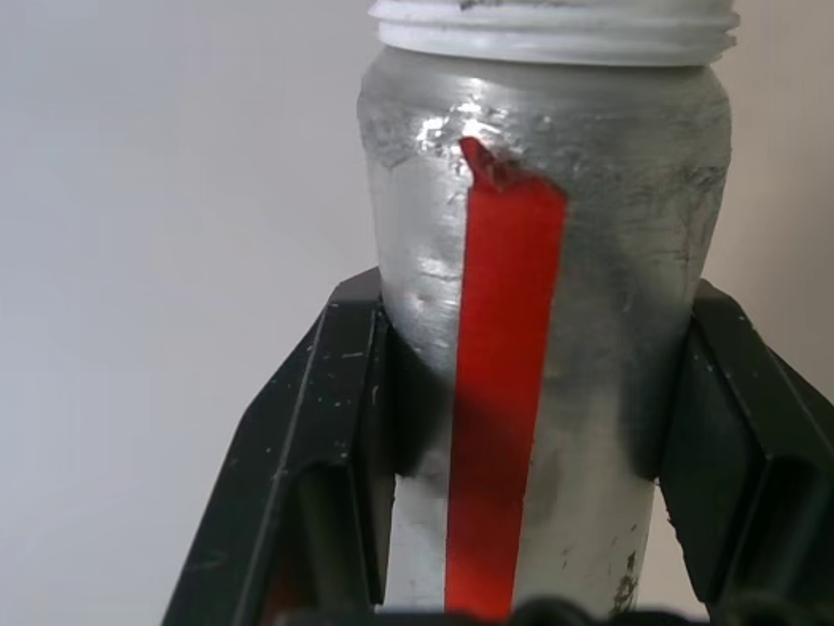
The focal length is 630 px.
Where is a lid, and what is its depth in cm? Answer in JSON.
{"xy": [584, 16], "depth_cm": 5.7}
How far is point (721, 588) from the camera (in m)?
0.068
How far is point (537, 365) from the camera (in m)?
0.066
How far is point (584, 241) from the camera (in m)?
0.062
